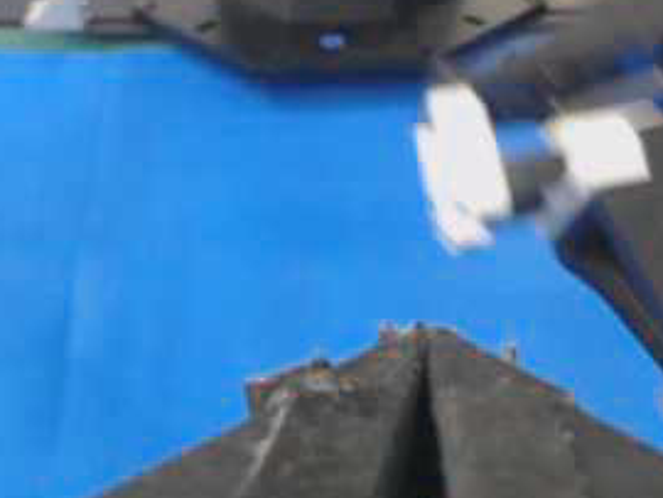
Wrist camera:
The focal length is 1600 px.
further back: point (647,430) or point (367,494) ... point (647,430)
point (443,322) camera range (millimeters) ... 602
sensor-to-point (153,47) distance (millimeters) ... 781
point (418,268) depth (millimeters) ... 631
which nearer point (411,349) or point (175,118) ... point (411,349)
true distance point (175,118) to point (411,349) (millimeters) ... 585
